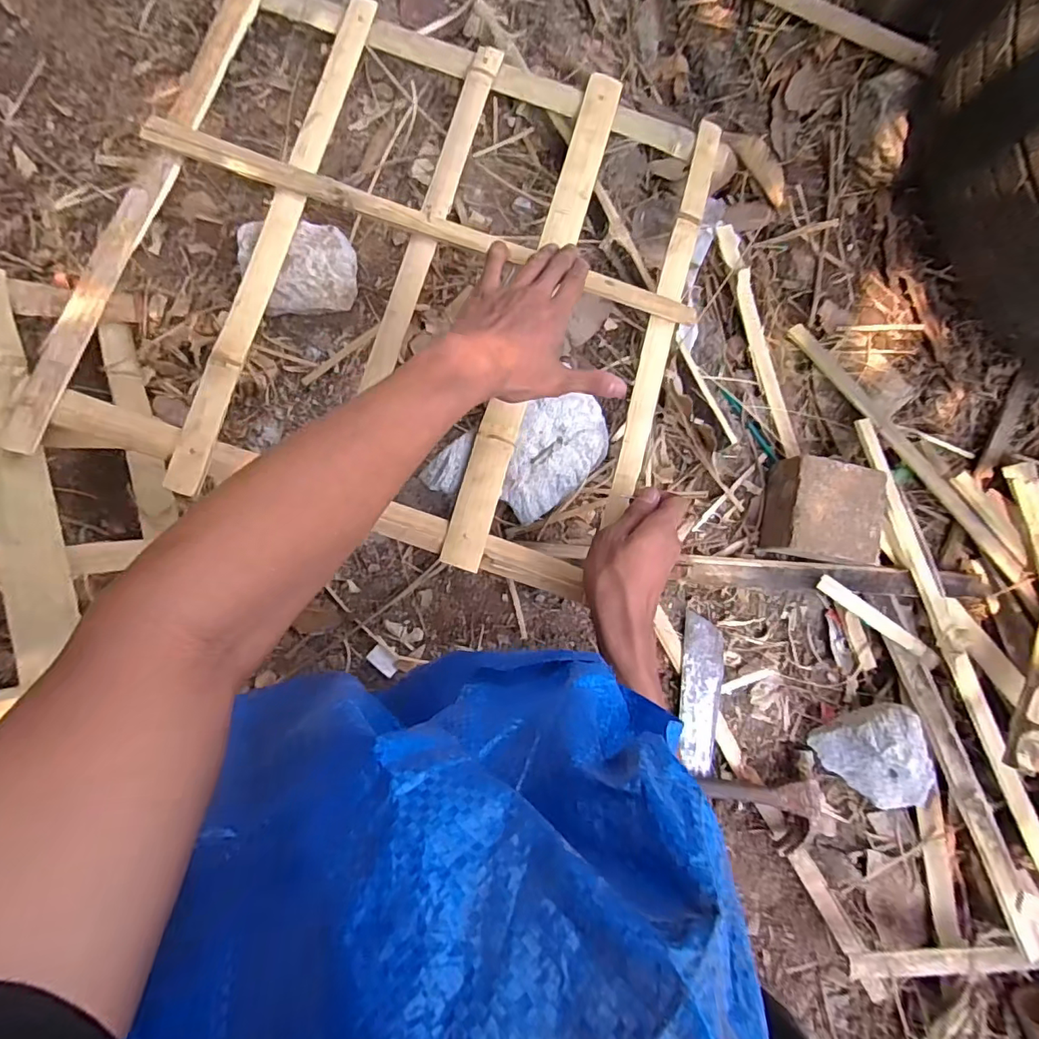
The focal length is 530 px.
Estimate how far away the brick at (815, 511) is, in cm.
56.4
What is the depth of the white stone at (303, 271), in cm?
51.4
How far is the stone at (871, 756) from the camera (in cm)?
55.8
